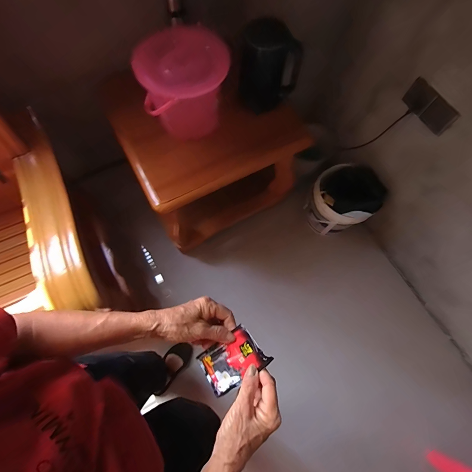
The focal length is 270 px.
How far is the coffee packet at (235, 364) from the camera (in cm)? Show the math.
Edges: (207, 380), (256, 343)
Actual span ~ 8.9 cm
Span in the image = sqrt((256 - 207)**2 + (380 - 343)**2) = 61 px
Distance = focal length * actual span / span in the image = 270 * 8.9 / 61 = 39.4 cm
